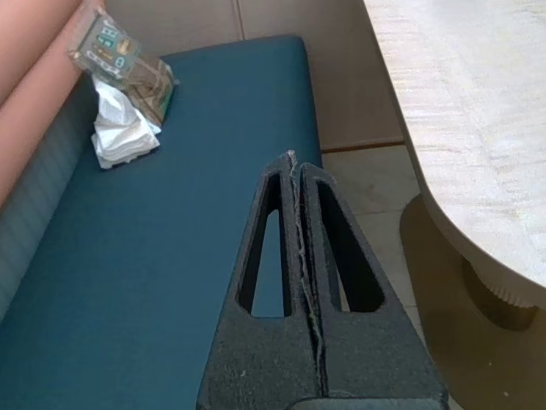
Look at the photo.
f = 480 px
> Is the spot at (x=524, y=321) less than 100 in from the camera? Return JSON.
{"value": true}
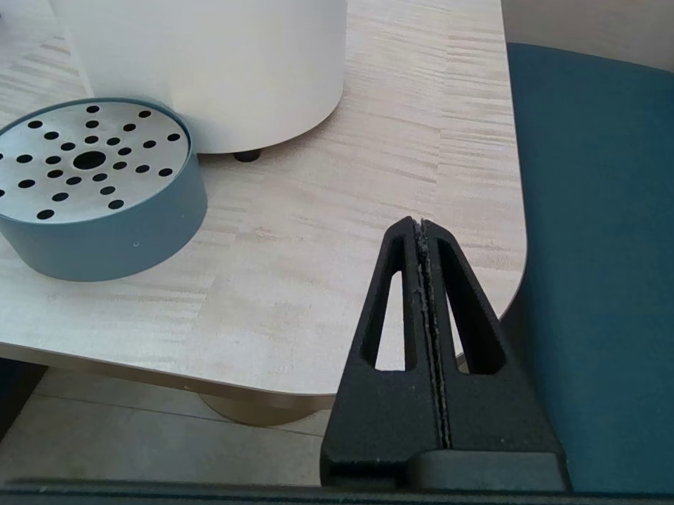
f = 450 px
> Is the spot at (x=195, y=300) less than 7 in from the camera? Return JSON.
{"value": false}
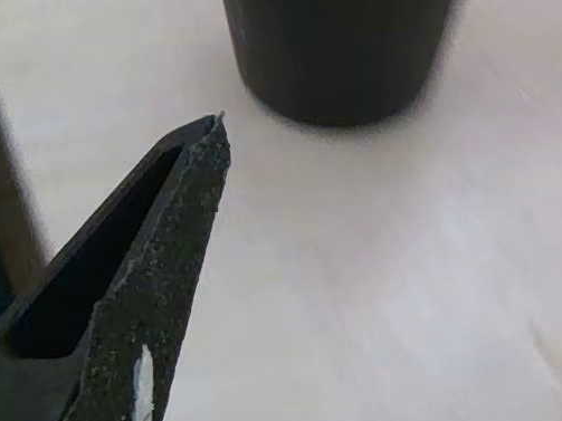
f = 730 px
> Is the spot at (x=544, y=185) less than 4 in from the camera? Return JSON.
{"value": false}
